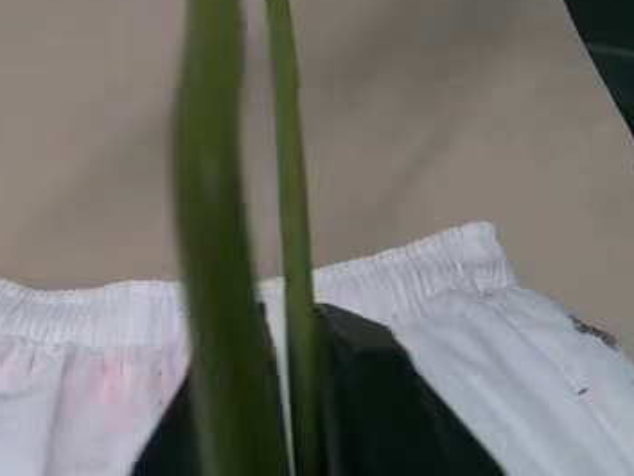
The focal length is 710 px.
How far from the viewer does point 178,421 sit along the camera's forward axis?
0.240 ft

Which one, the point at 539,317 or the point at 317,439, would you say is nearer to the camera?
the point at 317,439

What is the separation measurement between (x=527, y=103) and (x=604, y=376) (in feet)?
0.53

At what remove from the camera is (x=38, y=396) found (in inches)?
8.27

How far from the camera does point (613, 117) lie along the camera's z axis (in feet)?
1.14

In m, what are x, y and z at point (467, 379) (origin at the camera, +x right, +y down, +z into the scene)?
(0.047, 0.045, 0.230)

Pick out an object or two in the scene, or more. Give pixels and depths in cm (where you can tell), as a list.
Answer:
- waistband (6, 306): 23.5 cm
- hanger (211, 218)

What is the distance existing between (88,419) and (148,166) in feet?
0.44

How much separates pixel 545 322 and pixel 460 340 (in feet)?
0.09

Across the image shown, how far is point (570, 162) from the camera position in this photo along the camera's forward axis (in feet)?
1.06

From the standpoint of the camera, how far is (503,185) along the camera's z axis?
1.022 feet

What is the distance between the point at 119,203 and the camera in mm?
293

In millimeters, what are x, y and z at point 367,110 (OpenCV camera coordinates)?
(22, -59, 342)

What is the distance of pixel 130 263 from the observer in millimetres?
272

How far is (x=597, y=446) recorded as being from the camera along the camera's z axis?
0.714ft

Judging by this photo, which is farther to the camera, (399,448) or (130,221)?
(130,221)

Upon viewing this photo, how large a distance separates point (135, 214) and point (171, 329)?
2.85 inches
